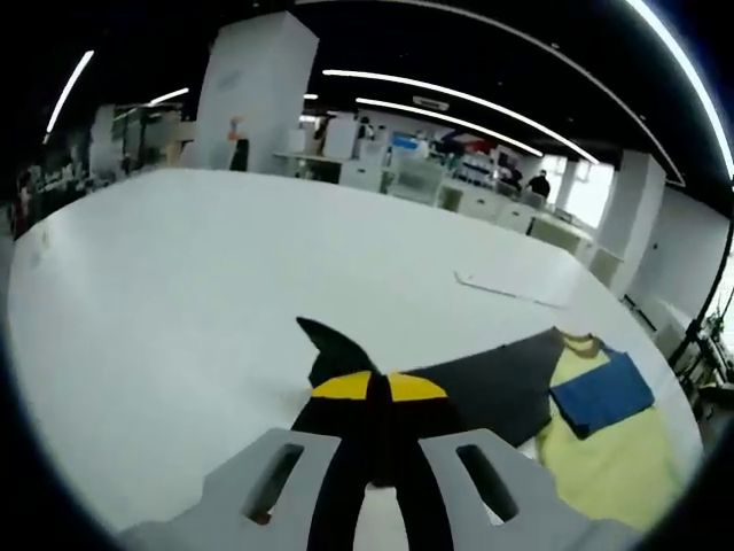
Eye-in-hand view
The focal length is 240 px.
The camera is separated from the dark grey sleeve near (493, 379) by 0.23 m.
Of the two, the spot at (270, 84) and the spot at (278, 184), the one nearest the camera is the spot at (278, 184).
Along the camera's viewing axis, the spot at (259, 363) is 0.20 m out.
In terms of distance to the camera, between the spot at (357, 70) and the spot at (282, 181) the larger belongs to the spot at (357, 70).
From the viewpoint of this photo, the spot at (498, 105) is 3.98 m away.
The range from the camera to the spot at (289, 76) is 2.29 m.
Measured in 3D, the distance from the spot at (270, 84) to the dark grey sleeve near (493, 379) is 3.20 m.
